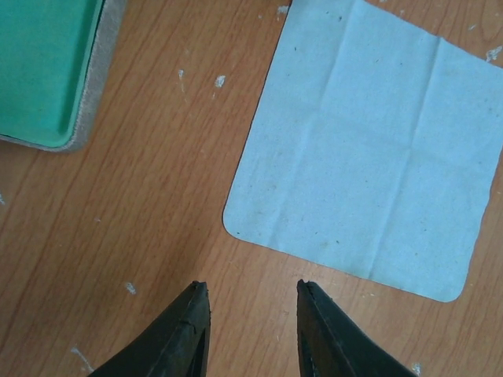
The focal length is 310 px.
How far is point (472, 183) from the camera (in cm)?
16.9
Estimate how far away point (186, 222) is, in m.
0.142
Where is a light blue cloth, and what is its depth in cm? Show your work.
Position in the image: (364, 178)
Edges: (337, 268), (414, 26)
Apparent span = sqrt((414 - 337)**2 + (268 - 26)**2) = 254 px
Real span ~ 13.4 cm
Depth = focal length * real span / apparent span = 310 * 13.4 / 254 = 16.4 cm
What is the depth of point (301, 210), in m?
0.151
